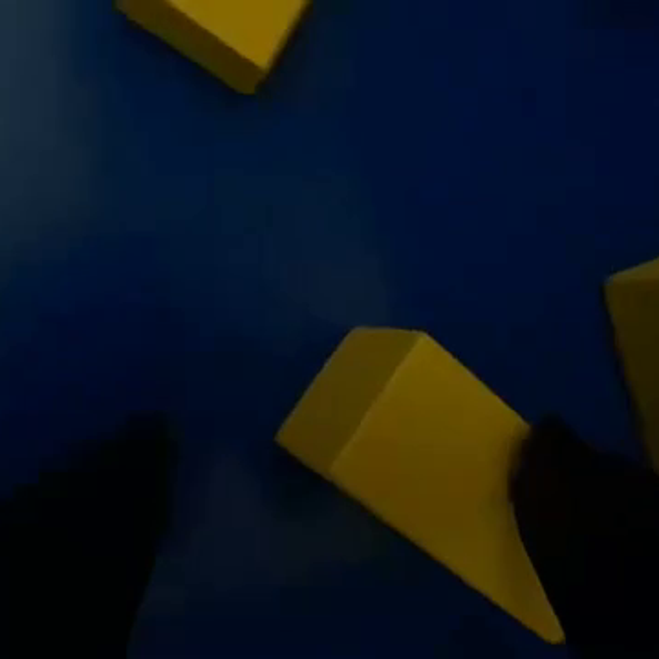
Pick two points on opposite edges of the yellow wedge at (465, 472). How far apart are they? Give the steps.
True size ≈ 2.8 cm
Edges: (413, 543), (512, 409)
Size in pixels = √((512 - 413)² + (543 - 409)²) = 167 px
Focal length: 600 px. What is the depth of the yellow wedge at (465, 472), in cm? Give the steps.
Depth = focal length · true size / size in pixels = 600 · 2.8 / 167 = 10.1 cm
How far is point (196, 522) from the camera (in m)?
0.113
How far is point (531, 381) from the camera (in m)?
0.128
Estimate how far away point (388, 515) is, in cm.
9.5
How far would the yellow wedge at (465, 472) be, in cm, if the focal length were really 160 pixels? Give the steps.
Depth = focal length · true size / size in pixels = 160 · 2.8 / 167 = 2.7 cm
